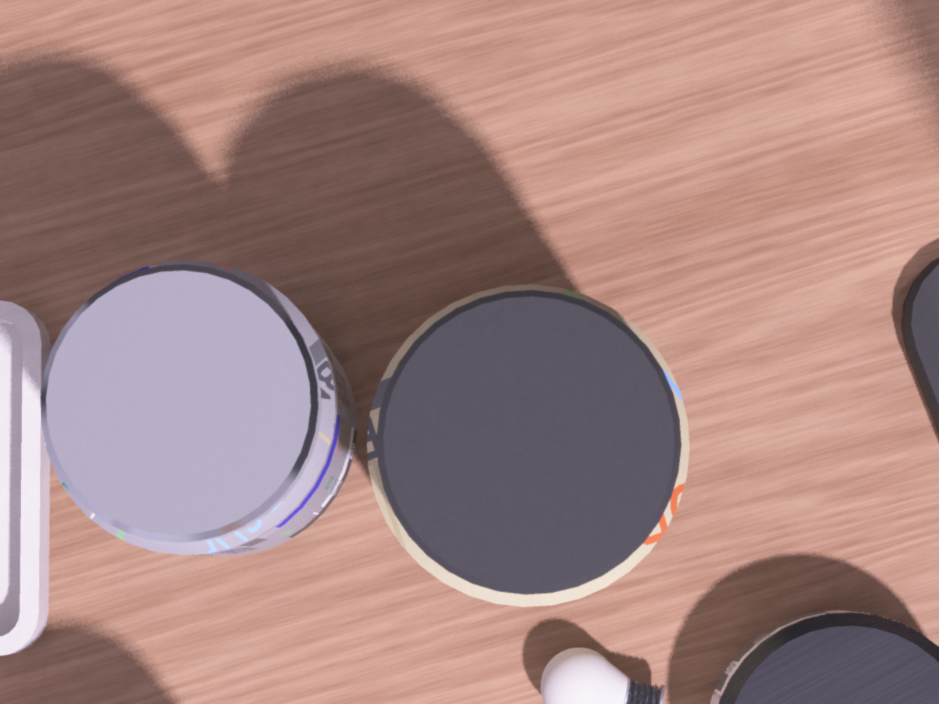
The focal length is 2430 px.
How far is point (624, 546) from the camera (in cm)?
64.7
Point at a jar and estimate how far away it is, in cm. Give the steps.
Position in the image: (197, 411)
Edges: (198, 260), (198, 554)
Span in pixels = 554 - 260 = 294 px
Real span ≈ 8.2 cm
Depth = focal length * real span / span in pixels = 2430 * 8.2 / 294 = 67.8 cm
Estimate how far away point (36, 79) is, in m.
0.798
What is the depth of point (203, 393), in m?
0.658
